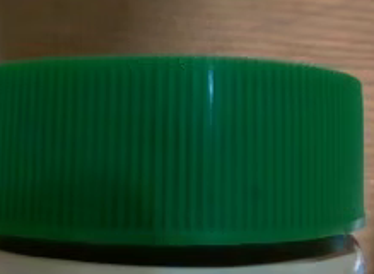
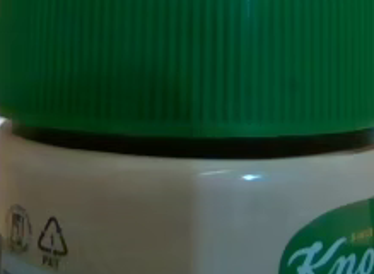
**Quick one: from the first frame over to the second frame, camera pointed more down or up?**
Down

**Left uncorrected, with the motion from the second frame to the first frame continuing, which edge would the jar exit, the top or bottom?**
Bottom

